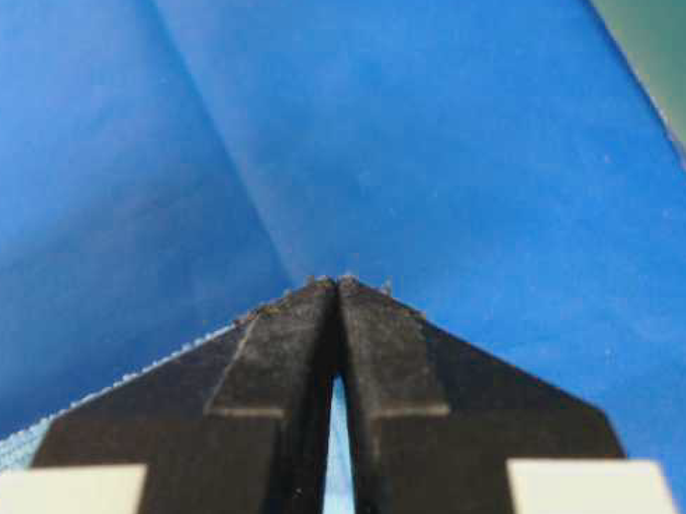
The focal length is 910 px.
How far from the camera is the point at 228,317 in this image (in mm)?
314

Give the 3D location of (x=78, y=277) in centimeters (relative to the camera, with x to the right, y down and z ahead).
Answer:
(-9.2, 0.7, 31.7)

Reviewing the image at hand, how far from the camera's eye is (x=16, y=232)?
0.322 metres

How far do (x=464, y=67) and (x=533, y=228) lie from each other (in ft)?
0.229

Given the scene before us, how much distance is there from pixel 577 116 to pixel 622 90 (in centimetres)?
2.2

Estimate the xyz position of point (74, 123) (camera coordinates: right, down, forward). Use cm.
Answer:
(-9.9, -4.9, 33.6)

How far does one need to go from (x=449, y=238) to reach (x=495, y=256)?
18mm

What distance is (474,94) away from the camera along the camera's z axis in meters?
0.347

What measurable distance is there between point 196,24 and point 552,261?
163 millimetres

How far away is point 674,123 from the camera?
0.346m

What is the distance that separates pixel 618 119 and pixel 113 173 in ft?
0.623

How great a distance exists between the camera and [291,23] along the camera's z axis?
354 mm

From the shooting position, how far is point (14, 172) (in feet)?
1.080

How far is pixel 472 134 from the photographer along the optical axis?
1.120 ft

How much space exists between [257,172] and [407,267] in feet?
0.213

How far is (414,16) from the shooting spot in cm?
35.7

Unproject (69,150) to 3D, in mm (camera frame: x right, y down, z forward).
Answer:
(-100, -39, 333)

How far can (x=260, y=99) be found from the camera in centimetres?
34.2
